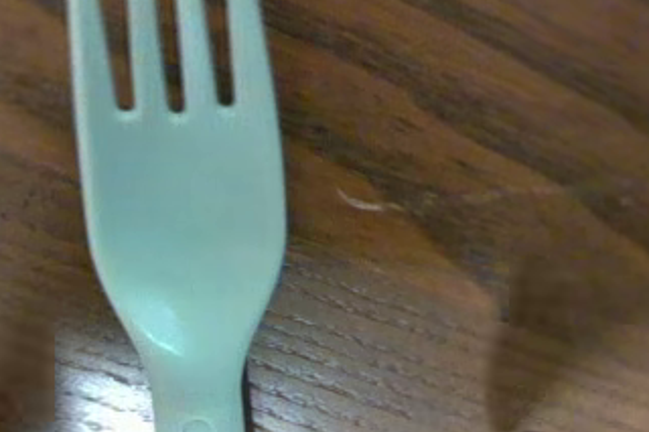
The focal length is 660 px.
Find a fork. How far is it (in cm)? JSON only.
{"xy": [183, 175], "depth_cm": 8.5}
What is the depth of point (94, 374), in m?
0.10
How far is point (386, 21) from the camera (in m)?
0.08
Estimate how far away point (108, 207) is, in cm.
8.6
